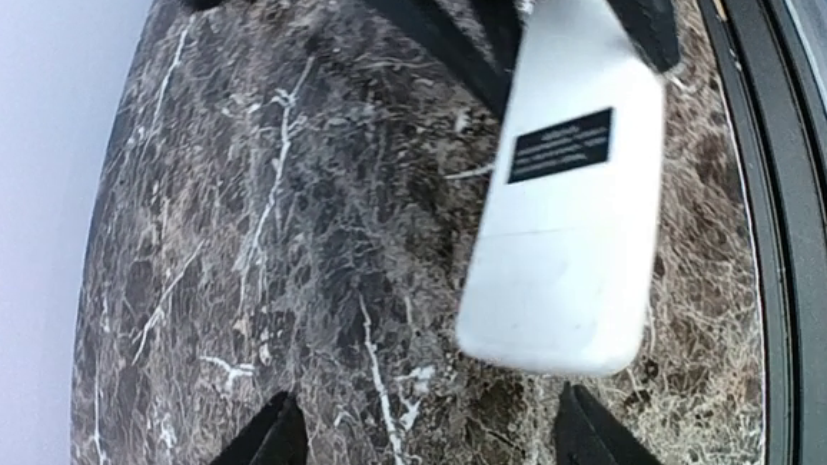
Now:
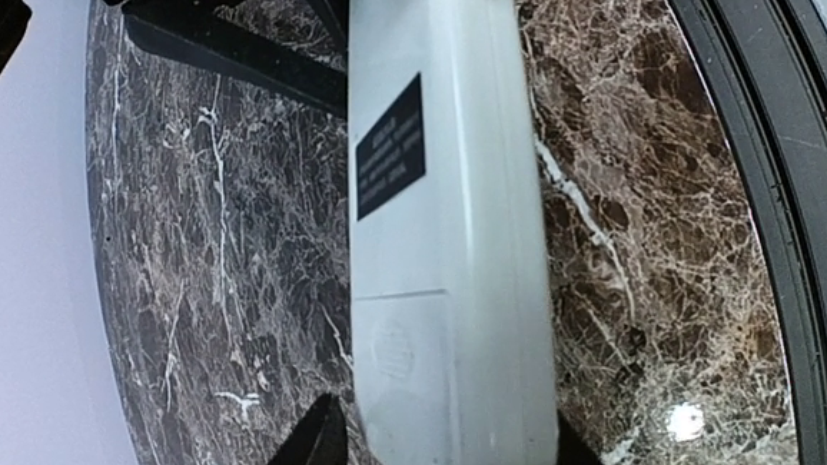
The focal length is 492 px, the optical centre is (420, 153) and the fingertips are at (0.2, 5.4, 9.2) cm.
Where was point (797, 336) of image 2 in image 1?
[778, 388]
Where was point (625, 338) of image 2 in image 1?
[642, 367]
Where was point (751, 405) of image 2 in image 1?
[732, 441]
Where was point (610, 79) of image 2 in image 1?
[673, 161]
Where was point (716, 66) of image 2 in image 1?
[754, 170]
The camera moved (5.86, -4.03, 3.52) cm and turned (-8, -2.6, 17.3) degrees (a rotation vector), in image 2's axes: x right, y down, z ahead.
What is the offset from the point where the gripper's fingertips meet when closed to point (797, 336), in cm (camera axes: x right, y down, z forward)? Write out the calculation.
Same point in image 1: (778, 388)
Lens distortion: significant, but it mostly cancels in the depth
Corrected for the turn = (778, 388) rotated by (8, 2.6, -17.3) degrees = (842, 199)
Parallax in y = 199 - 336 = -137 px
Pixels from centre = 199 - 153 = 46 px
Depth = (focal length × move down - pixels from centre × move ahead) / parallax = (492 × (-4.03) - 46 × 3.52) / (-137) = (-1982.76 - 161.92) / (-137) = -2144.68 / (-137) = 15.7 cm
Right of the camera ≈ 16.2 cm
Down from the camera ≈ 7.8 cm
From the fingertips = (right, down, depth) - fingertips = (16.2, 7.8, 15.7) - (0.2, 5.4, 9.2) = (16.0, 2.4, 6.5) cm
Between the fingers? no
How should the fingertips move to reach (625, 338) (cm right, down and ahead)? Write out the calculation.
Same point in image 1: (642, 367)
Lens distortion: significant, but it mostly cancels in the depth
Corrected for the turn = (642, 367) rotated by (8, 2.6, -17.3) degrees = (703, 218)
Parallax in y = 218 - 338 = -120 px
Pixels from centre = 218 - 153 = 65 px
Depth = (focal length × move down - pixels from centre × move ahead) / parallax = (492 × (-4.03) - 65 × 3.52) / (-120) = (-1982.76 - 228.8) / (-120) = -2211.56 / (-120) = 18.4 cm
Right of the camera ≈ 8.6 cm
Down from the camera ≈ 7.7 cm
From the fingertips = (right, down, depth) - fingertips = (8.6, 7.7, 18.4) - (0.2, 5.4, 9.2) = (8.4, 2.3, 9.2) cm
Between the fingers? no
